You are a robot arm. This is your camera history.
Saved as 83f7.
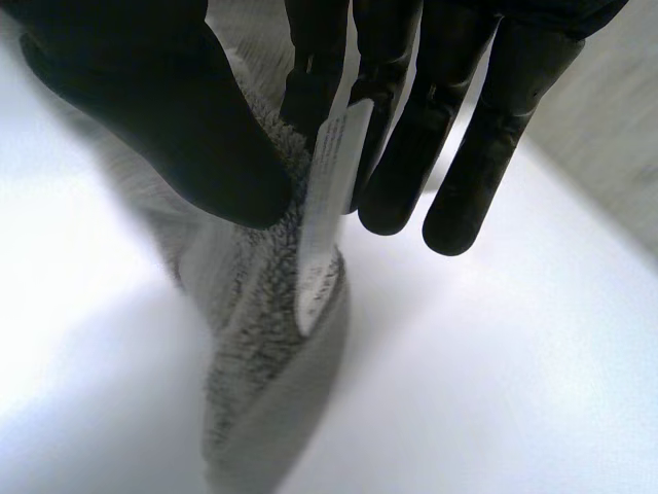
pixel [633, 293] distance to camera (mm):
463
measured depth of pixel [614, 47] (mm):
514
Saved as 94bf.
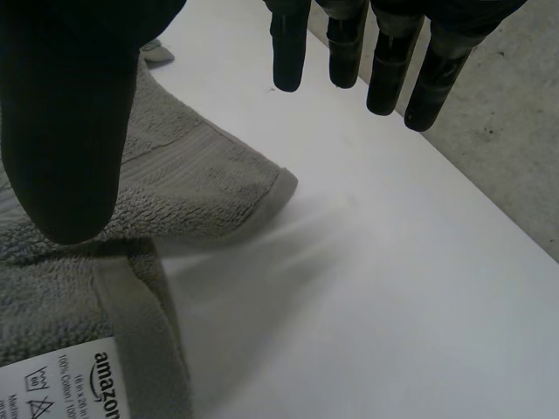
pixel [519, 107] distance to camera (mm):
527
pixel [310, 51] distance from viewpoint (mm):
610
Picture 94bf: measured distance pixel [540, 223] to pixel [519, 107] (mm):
187
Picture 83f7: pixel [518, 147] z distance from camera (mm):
596
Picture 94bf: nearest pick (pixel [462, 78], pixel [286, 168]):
pixel [286, 168]
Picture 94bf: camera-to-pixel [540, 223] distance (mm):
544
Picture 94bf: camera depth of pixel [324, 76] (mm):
554
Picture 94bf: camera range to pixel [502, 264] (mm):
462
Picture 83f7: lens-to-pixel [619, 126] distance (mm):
525
